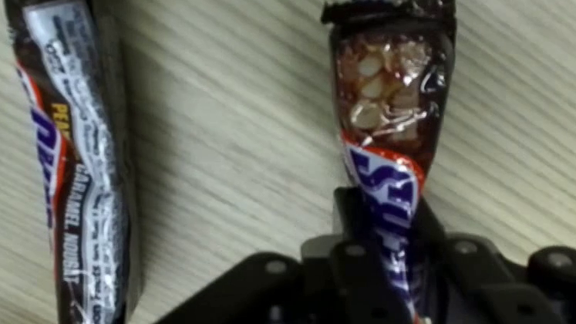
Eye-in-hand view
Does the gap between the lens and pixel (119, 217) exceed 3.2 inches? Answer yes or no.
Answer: Yes
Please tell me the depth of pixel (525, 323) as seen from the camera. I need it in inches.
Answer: 3.6
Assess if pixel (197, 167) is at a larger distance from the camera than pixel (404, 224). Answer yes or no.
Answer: Yes
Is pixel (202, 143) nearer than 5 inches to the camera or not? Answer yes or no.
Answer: No
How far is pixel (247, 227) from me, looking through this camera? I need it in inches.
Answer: 7.8
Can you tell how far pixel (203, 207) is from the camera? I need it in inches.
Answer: 7.7
